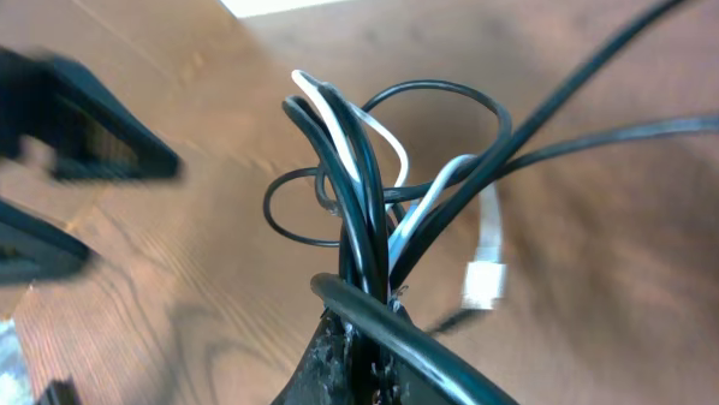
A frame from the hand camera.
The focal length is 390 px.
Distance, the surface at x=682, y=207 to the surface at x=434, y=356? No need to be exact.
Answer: 28 centimeters
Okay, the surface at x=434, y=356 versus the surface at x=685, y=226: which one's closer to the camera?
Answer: the surface at x=434, y=356
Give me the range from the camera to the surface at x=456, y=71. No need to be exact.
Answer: 43 centimeters
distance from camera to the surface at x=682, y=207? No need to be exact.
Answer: 26 centimeters
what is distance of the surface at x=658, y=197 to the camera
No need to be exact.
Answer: 27 centimeters
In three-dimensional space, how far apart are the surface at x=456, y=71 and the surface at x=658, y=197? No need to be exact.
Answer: 24 centimeters
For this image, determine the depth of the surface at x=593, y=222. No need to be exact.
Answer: 28 centimeters
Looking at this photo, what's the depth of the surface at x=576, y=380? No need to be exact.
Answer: 24 centimeters
